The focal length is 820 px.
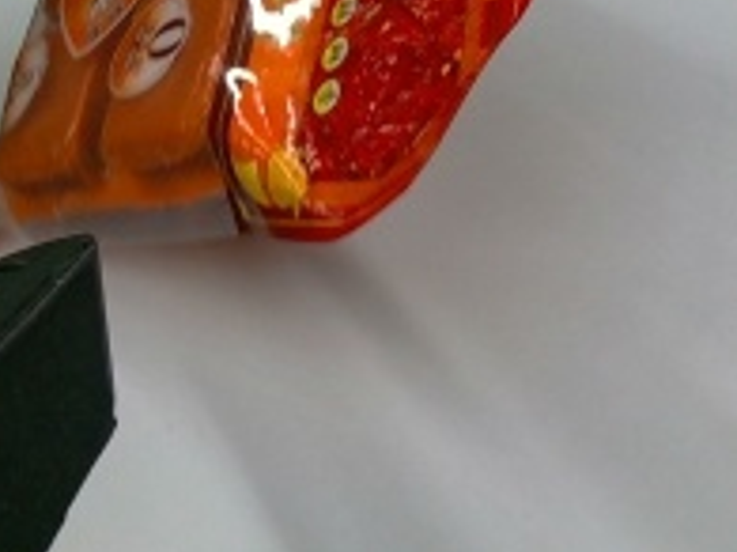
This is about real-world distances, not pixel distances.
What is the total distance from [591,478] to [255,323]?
115 mm

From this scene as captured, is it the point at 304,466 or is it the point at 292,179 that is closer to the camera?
the point at 292,179

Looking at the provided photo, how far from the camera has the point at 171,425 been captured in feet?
0.817

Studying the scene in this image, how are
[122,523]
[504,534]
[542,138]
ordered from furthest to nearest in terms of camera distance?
[542,138], [122,523], [504,534]

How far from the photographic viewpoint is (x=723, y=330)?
0.782 ft

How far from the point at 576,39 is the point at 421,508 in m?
0.222

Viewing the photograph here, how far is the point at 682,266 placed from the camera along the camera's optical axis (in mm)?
256

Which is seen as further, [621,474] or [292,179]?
[621,474]

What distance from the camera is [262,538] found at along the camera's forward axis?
0.220 m

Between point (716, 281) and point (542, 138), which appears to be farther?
point (542, 138)

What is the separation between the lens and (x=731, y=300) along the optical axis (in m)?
0.245

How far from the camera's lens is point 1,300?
0.079 m

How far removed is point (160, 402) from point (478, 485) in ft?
0.328

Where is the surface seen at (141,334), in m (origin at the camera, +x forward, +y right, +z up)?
(0.276, -0.075, -0.019)

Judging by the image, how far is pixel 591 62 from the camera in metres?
0.336

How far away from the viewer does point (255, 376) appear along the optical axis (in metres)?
0.256

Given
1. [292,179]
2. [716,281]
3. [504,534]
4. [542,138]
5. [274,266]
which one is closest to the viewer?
[292,179]

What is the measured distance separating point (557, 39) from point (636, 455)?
201mm

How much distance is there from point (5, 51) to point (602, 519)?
1.220 feet

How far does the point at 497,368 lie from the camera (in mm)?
243

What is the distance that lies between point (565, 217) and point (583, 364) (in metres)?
0.061

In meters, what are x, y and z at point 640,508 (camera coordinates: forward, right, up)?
(0.208, 0.068, -0.058)

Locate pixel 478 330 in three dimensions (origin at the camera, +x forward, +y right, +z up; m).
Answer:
(0.253, 0.034, -0.016)
